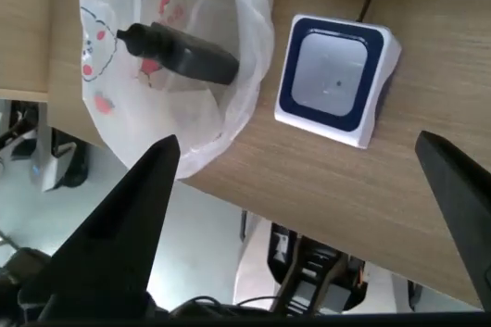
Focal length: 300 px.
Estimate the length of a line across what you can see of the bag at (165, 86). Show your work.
True size ~ 20.6 cm
Edges: (82, 86), (258, 86)
Size in the image = 258 - 82 = 176 px
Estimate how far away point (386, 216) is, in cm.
31.4
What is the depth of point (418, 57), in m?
0.293
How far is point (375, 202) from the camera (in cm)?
31.9
